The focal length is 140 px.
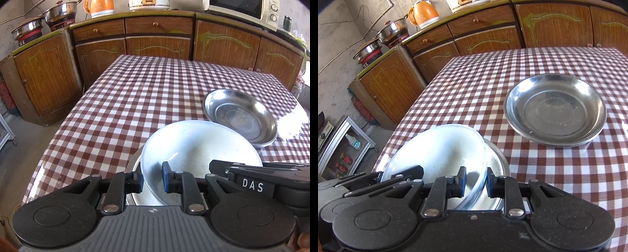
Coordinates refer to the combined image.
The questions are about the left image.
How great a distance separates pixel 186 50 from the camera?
0.70 meters

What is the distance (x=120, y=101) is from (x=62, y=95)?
2.681 ft

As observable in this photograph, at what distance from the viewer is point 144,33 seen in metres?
0.67

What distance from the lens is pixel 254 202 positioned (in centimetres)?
5.3

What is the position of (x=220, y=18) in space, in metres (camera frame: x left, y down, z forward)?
(-0.337, -0.576, 0.506)

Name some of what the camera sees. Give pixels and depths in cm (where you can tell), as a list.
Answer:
- white glass bowl [196, 147]
- microwave [244, 7]
- red-and-white checked cloth [135, 101]: 38.8 cm
- orange kettle [98, 7]
- empty steel plate [240, 114]: 34.1 cm
- steel bowl [133, 164]

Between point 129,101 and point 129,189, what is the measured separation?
0.32 m

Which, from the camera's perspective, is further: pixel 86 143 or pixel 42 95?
pixel 42 95

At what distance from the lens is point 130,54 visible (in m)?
0.77

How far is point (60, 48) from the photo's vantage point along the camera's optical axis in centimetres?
68.2

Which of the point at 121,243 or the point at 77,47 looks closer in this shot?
the point at 121,243

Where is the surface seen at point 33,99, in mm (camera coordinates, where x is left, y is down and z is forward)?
(892, -234, 766)

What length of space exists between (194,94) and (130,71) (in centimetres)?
27.4

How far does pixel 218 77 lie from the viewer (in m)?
0.50

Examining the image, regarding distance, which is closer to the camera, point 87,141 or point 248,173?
point 248,173

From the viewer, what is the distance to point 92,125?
31.8 centimetres

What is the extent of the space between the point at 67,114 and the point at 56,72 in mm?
367

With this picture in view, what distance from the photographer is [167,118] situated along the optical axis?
34.3 cm
